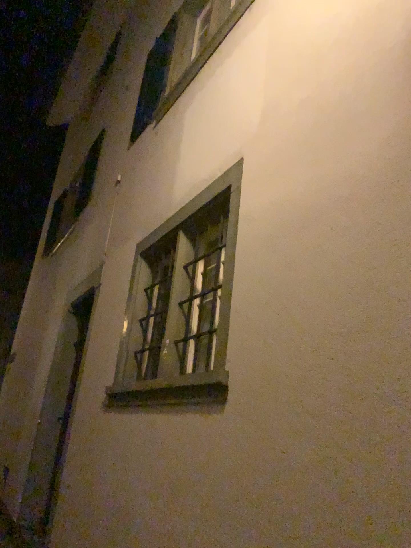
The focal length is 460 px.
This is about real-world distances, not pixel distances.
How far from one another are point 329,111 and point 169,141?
8.12 feet

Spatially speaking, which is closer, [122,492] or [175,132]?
[122,492]

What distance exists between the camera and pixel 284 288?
2115 millimetres

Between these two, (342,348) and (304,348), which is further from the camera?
(304,348)

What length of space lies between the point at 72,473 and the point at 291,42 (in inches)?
157

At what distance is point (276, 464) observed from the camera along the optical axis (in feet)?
6.04

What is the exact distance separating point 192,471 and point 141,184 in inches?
129

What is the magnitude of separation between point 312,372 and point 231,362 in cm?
65

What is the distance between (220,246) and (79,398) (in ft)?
8.76

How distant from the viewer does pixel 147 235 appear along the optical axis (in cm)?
400

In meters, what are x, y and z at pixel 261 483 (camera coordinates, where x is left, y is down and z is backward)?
(-0.23, 0.89, -1.89)

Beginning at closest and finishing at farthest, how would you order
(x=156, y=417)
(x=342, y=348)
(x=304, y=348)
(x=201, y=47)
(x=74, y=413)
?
(x=342, y=348) < (x=304, y=348) < (x=156, y=417) < (x=201, y=47) < (x=74, y=413)

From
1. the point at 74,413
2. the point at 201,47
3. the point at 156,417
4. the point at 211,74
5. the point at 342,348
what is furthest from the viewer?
the point at 74,413

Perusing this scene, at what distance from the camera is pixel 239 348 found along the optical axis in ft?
7.65

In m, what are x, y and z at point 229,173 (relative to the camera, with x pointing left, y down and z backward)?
(-0.16, -0.61, -2.96)

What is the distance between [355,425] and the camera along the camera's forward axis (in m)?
1.54

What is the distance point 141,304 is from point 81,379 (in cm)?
137

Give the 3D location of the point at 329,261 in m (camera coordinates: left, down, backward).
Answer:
(-0.52, -0.03, -1.89)

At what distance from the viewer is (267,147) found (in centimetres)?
260

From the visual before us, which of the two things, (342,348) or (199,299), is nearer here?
(342,348)

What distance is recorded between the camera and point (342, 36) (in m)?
2.22

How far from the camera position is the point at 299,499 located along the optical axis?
1.68 meters

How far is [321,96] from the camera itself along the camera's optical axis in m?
2.25
